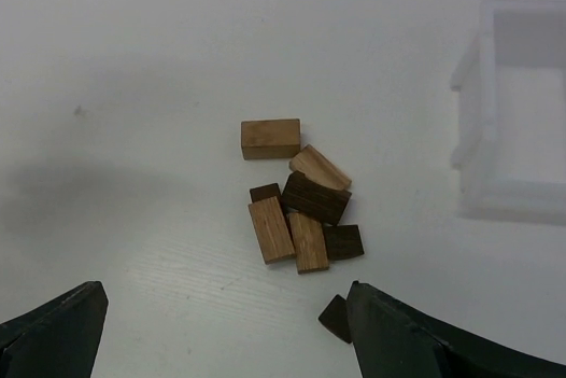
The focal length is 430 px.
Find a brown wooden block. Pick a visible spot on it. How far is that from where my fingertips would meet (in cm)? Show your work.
Where the fingertips would meet: at (223, 291), depth ≈ 14.9 cm
Brown wooden block: at (266, 139), depth ≈ 42.3 cm
Ahead = object depth - fingertip depth = 42.3 - 14.9 = 27.4 cm
Right of the fingertips ≈ 4.3 cm
Down from the fingertips ≈ -11.3 cm
Distance = sqrt(ahead^2 + right^2 + down^2) = sqrt(27.4^2 + 4.3^2 + (-11.3)^2) = 29.9 cm
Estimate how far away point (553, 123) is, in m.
0.415
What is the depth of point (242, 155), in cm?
45.3
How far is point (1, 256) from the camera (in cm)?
46.2
